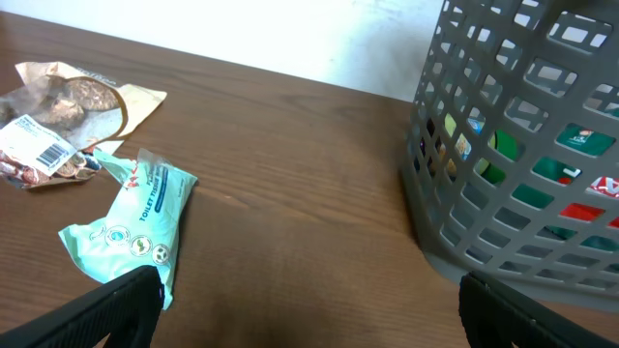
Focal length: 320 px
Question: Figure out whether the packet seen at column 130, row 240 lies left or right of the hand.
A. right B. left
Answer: B

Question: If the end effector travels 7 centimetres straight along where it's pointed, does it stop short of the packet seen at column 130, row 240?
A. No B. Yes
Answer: B

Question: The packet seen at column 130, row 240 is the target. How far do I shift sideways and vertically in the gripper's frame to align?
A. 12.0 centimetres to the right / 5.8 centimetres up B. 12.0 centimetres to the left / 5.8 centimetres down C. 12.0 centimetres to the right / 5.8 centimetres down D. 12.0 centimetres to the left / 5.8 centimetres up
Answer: B

